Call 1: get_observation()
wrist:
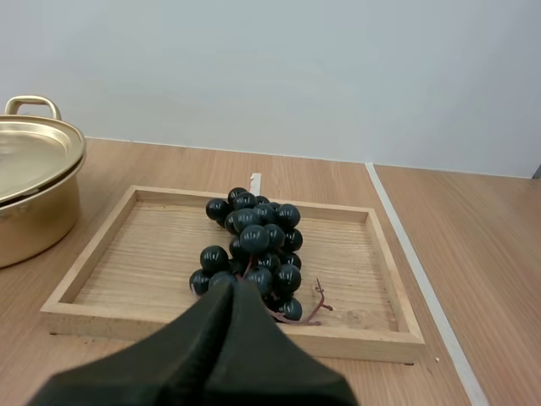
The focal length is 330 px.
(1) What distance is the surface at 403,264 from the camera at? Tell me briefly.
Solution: Roughly 0.318 m.
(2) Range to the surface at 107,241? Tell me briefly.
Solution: Roughly 0.288 m.
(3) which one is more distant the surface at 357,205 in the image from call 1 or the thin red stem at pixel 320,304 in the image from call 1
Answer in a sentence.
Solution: The surface at 357,205 in the image from call 1, it's more distant.
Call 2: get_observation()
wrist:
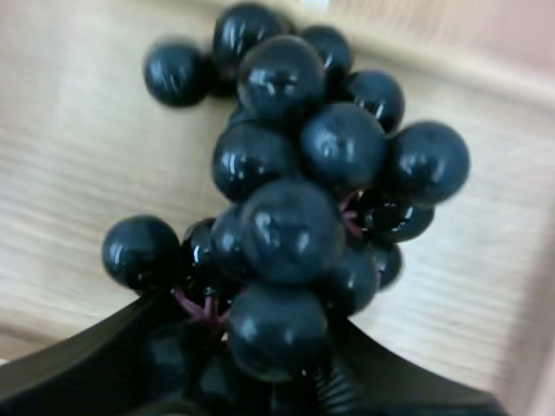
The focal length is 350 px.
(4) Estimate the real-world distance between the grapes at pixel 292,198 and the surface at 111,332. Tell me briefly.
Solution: Roughly 0.059 m in a straight line.
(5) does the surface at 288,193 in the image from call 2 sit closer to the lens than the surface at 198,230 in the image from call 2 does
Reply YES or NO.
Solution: YES
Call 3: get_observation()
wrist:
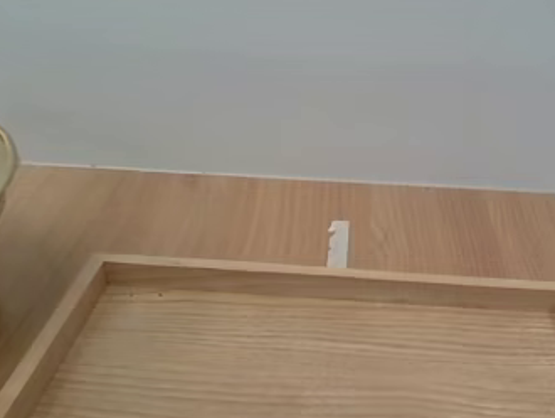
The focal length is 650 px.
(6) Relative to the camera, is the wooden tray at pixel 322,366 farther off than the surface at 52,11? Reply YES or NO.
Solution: NO
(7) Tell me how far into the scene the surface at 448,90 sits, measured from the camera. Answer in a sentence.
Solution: It's roughly 0.447 m from the lens.
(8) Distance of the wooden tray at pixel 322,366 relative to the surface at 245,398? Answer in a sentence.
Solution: They're about 0.041 m apart.
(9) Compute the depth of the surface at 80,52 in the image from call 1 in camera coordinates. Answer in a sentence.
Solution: I'd say 0.413 m.
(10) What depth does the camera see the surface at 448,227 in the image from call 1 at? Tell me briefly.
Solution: Around 0.375 m.
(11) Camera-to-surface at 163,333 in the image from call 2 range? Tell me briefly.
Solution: Close to 0.104 m.
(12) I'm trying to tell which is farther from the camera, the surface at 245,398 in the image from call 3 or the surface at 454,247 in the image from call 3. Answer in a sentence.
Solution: The farther one is the surface at 454,247 in the image from call 3.
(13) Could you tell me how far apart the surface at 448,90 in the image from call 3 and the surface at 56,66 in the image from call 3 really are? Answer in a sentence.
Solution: That's roughly 0.268 m.
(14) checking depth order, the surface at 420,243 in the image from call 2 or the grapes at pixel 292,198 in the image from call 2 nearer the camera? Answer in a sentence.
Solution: It looks like the grapes at pixel 292,198 in the image from call 2 is nearer.
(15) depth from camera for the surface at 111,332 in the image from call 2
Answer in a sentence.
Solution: I'd say 0.091 m.
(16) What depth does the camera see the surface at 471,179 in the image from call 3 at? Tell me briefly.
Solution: 0.475 m.
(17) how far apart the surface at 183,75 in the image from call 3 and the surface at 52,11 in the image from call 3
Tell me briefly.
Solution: Looks like 0.090 m.
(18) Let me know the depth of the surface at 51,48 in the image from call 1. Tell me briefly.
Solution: 0.412 m from the camera.
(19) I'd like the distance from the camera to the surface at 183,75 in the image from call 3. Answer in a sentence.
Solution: It's roughly 0.469 m from the lens.
